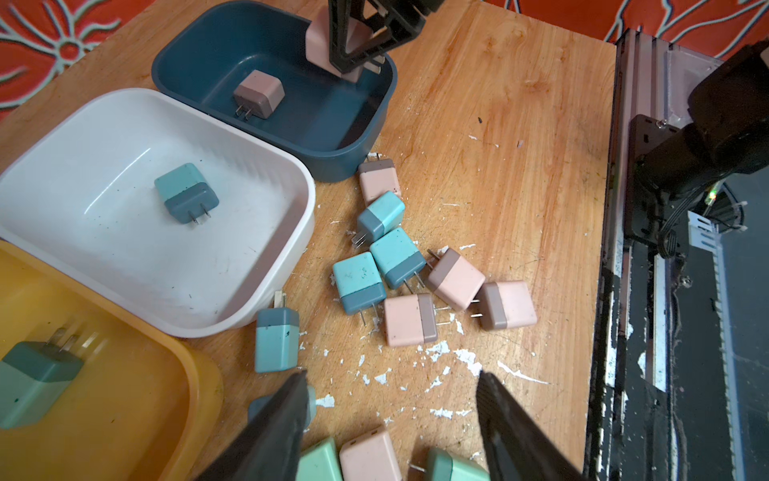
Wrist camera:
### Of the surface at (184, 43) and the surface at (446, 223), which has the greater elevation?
surface at (184, 43)

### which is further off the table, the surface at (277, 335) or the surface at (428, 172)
surface at (277, 335)

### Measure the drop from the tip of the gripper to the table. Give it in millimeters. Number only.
169

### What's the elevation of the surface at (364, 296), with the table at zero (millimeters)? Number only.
27

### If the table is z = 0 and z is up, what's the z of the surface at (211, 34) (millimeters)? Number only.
49

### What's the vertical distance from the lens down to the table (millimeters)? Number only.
276

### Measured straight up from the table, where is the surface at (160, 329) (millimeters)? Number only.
64

